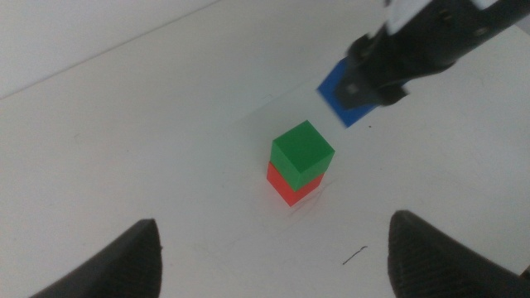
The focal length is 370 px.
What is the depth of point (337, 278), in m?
0.439
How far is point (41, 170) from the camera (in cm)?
51.0
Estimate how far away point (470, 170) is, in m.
0.512
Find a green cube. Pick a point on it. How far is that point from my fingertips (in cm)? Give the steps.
Where the fingertips would meet: pixel (277, 246), depth ≈ 11.9 cm
Green cube: pixel (302, 152), depth ≈ 39.1 cm
Ahead = object depth − fingertip depth = 39.1 − 11.9 = 27.2 cm
Right of the fingertips ≈ 3.6 cm
Down from the fingertips ≈ -2.7 cm
Distance = √(ahead² + right² + down²) = √(27.2² + 3.6² + (-2.7)²) = 27.6 cm
